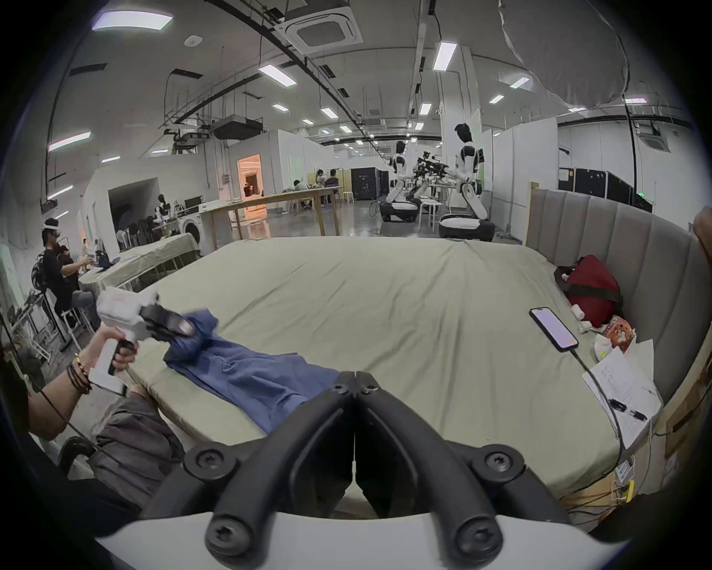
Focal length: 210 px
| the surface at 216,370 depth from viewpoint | 0.3 m |
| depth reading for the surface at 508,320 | 0.4 m |
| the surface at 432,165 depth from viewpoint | 2.0 m |
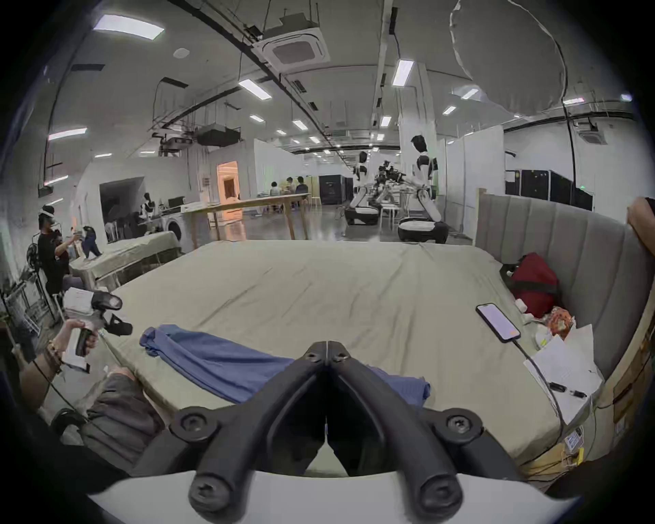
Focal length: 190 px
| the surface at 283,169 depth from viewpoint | 8.0 m |
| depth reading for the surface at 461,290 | 0.6 m |
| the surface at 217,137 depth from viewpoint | 5.3 m |
